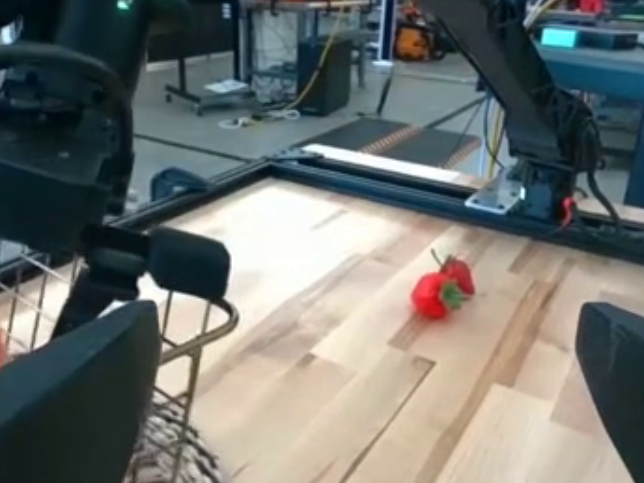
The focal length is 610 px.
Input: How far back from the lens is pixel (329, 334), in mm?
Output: 490 millimetres
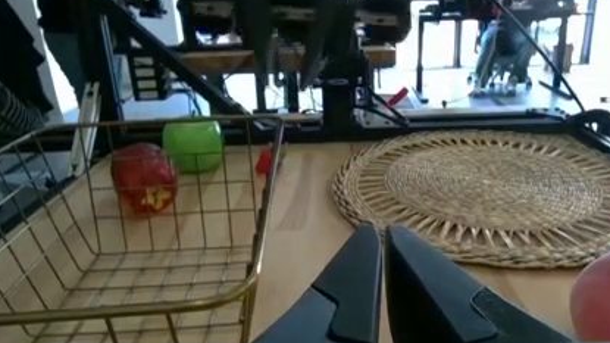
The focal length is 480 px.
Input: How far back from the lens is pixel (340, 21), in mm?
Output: 380 millimetres
